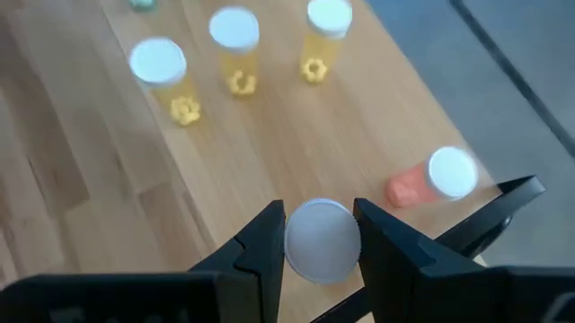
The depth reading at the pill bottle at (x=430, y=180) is 144 millimeters.
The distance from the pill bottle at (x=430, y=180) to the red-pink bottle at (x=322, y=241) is 81 millimeters.
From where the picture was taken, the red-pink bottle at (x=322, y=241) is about 91 millimeters away.
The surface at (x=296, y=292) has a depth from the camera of 182 millimeters.
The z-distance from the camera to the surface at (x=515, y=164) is 1346 millimeters.
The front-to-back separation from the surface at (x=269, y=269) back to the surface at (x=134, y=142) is 272 millimeters.
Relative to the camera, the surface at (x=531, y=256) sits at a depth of 1232 millimeters.
